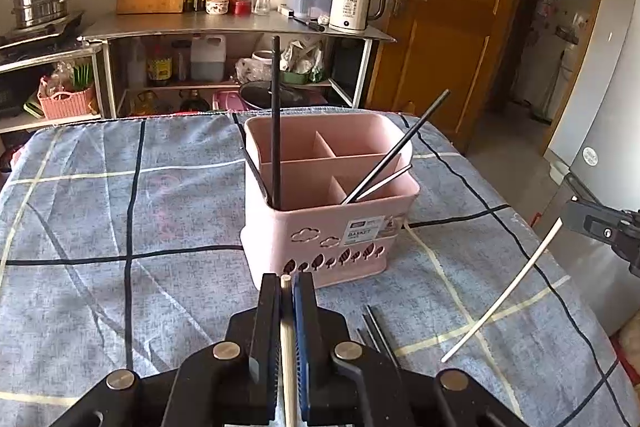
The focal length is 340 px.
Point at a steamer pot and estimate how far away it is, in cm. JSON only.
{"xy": [40, 0], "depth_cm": 87.9}
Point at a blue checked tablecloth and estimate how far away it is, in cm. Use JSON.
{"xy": [99, 228], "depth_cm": 35.2}
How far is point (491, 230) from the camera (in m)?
0.428
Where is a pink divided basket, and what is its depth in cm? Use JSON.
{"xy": [349, 217], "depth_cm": 28.5}
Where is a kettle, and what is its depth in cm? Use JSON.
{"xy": [355, 5], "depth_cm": 114.4}
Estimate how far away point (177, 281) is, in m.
0.319
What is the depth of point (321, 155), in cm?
32.3
